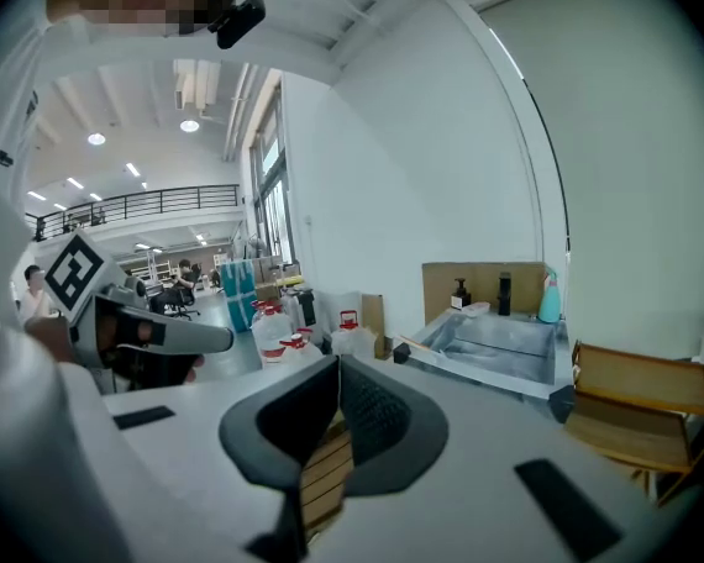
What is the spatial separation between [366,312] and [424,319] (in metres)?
0.481

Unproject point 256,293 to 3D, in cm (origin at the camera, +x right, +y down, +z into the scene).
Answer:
(-128.4, 17.4, 233.1)

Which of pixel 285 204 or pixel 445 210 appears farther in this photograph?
pixel 285 204

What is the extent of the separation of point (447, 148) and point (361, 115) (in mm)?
770

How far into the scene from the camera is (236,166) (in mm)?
4863

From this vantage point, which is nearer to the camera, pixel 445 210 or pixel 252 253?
pixel 445 210

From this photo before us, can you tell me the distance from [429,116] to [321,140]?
3.714 feet

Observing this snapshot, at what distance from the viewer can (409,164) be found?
3.075 feet

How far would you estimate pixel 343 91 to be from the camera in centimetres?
110.7

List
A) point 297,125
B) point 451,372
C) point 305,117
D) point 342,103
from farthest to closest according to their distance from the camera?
point 297,125, point 305,117, point 342,103, point 451,372

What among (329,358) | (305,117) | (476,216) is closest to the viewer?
(329,358)

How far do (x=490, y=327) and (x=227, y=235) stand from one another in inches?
276.13

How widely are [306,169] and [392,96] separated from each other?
1222 mm

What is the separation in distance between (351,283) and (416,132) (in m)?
1.211

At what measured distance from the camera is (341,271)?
1.687 m

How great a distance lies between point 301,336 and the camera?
3.221 ft

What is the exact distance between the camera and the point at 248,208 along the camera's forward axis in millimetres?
4694

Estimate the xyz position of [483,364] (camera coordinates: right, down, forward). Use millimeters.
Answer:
(492, 321, 599)

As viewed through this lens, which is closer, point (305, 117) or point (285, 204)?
point (305, 117)

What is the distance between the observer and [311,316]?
1.407 m

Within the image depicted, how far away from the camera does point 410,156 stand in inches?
36.00

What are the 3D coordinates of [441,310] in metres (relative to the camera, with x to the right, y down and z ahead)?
(0.498, 0.167, 0.988)

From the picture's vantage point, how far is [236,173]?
194.14 inches
